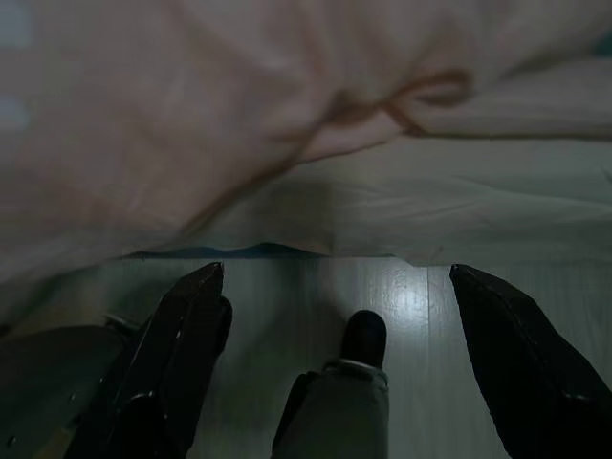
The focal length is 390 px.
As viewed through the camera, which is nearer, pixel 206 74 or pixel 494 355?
pixel 494 355

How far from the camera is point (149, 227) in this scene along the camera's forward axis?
184mm

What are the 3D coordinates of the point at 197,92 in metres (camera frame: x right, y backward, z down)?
(-0.038, -0.135, -0.047)

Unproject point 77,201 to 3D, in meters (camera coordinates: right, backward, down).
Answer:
(-0.099, -0.167, -0.011)

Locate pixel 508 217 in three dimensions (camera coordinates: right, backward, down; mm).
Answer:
(124, -229, -5)

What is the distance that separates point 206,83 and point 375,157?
105 millimetres

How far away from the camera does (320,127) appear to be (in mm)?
164

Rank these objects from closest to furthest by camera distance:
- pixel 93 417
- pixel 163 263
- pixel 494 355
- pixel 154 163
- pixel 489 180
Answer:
pixel 93 417, pixel 494 355, pixel 154 163, pixel 489 180, pixel 163 263

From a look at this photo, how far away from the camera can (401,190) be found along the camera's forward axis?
21.9 centimetres

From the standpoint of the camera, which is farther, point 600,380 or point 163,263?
point 163,263

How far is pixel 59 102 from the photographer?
0.445ft

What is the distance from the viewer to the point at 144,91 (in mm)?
134

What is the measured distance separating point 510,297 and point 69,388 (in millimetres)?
337

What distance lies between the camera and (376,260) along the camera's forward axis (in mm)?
634

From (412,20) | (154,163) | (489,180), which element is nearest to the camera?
(412,20)

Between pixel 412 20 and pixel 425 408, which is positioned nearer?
pixel 412 20

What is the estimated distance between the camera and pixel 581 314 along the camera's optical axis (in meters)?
0.59

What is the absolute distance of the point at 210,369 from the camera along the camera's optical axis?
96 mm

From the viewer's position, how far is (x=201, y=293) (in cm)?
9.0

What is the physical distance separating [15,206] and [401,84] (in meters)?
0.17

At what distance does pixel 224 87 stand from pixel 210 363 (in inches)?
3.65

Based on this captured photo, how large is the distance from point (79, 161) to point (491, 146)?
0.20 metres

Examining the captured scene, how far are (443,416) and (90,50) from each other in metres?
0.67
